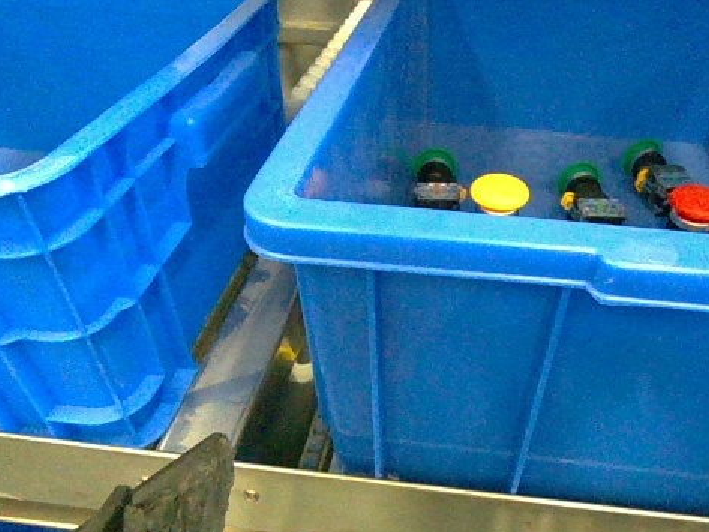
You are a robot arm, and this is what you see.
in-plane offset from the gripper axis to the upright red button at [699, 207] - Right 21 centimetres / down 8 centimetres.
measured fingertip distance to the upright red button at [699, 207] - 44 centimetres.
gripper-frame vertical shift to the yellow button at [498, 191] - Down 7 centimetres.
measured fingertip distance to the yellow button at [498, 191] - 38 centimetres.
